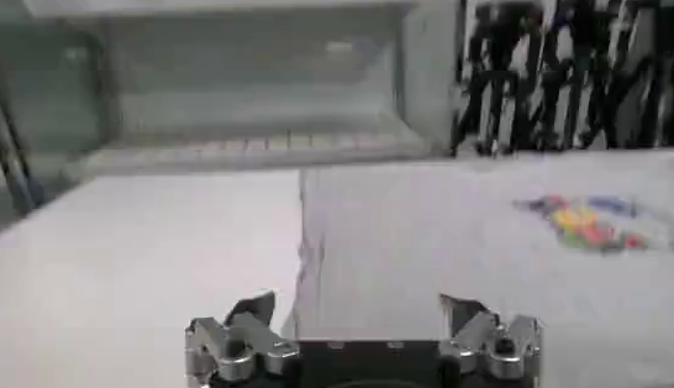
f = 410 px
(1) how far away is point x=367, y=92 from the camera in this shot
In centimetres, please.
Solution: 136.8 centimetres.
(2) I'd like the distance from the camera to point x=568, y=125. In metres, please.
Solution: 1.244 metres.
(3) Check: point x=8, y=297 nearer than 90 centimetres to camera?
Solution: Yes.
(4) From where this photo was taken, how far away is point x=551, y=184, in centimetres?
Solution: 57.6 centimetres.
